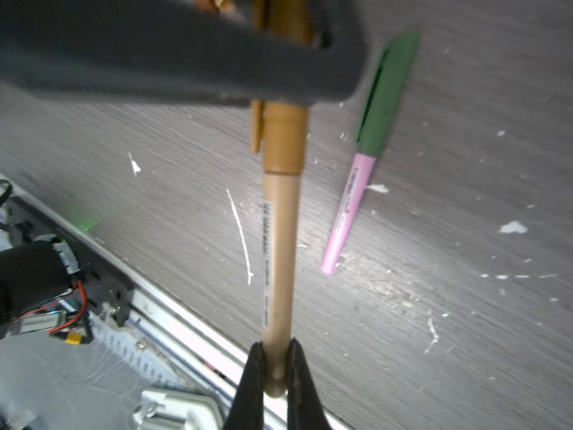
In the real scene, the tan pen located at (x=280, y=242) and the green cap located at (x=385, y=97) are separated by 10.7 centimeters, point to point.
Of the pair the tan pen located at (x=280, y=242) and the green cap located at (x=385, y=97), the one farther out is the green cap.
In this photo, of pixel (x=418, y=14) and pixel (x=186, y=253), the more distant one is pixel (x=186, y=253).
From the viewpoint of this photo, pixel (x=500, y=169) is 13.5 centimeters away.
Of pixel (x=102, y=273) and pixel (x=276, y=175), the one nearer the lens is pixel (x=276, y=175).
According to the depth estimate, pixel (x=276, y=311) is 7.7 centimeters from the camera.
